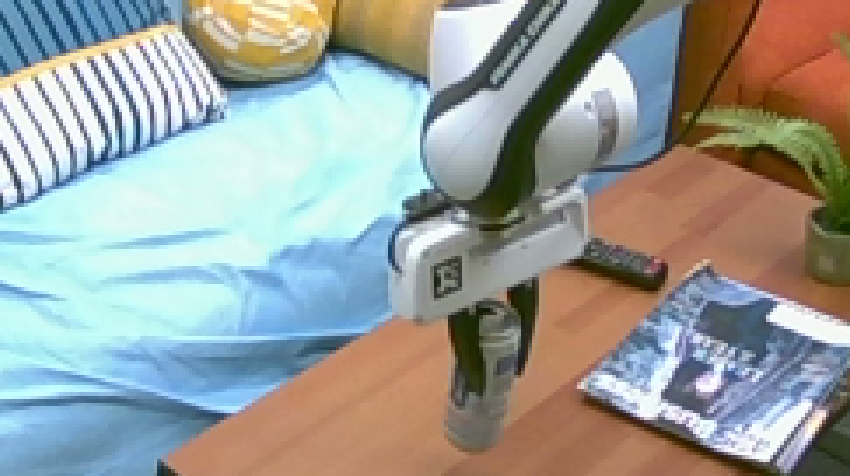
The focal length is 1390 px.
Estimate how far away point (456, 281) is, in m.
1.148
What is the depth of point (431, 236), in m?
1.123
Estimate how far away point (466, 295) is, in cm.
116.1
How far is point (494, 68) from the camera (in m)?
0.944
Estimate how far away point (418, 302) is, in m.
1.129
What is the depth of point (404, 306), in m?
1.136
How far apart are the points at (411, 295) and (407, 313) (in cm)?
1.8
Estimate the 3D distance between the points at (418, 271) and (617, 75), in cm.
22.2
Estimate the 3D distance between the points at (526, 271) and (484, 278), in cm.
4.8
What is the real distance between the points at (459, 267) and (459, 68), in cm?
16.9
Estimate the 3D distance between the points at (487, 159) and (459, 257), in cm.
19.0
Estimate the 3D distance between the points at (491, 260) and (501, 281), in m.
0.025
